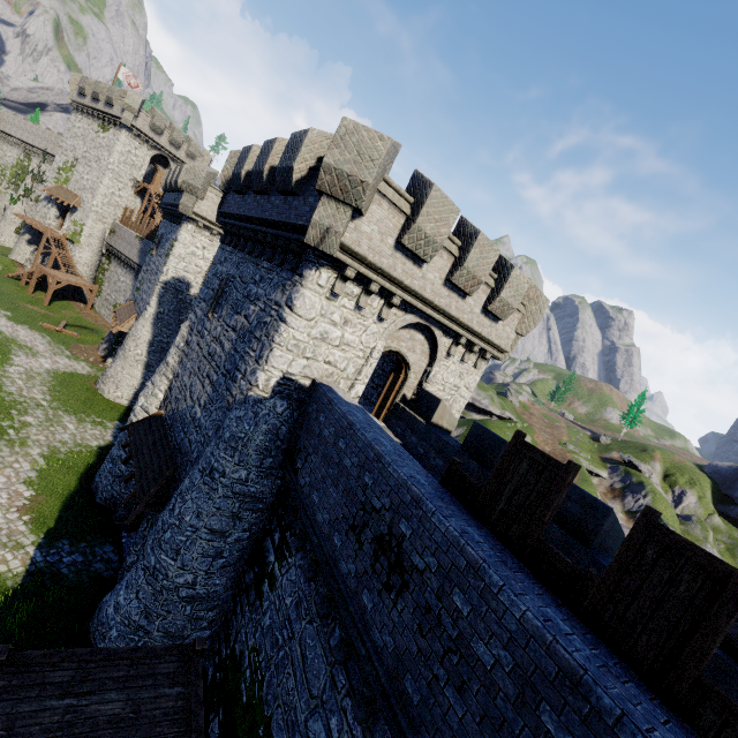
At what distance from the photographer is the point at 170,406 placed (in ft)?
52.5

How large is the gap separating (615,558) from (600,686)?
148 centimetres

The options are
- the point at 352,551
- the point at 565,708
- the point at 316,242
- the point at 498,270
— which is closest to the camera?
the point at 565,708

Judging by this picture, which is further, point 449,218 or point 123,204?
point 123,204

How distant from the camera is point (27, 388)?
22.7 m

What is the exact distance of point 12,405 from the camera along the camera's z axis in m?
20.5

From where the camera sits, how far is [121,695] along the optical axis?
7730 millimetres

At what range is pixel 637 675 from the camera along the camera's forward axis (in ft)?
13.6

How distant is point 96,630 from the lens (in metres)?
11.1

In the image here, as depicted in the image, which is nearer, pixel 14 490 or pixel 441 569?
pixel 441 569

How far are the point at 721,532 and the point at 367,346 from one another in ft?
224

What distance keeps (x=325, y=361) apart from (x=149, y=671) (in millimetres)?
8611

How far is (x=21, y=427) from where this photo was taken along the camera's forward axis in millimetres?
19219

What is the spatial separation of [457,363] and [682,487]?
211ft

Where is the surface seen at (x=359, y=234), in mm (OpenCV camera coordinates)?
(-269, -3683, 10117)

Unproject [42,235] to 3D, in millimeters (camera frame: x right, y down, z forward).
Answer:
(-39535, -16107, 44625)

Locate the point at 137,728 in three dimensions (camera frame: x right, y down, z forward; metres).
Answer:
(-4.62, 7.17, 7.37)

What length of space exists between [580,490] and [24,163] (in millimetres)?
73754

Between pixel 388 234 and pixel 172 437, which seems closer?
pixel 388 234

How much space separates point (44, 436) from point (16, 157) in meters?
55.8

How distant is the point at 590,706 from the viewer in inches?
143

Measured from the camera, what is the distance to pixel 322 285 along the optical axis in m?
10.6

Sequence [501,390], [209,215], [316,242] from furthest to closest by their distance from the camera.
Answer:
[501,390] > [209,215] > [316,242]
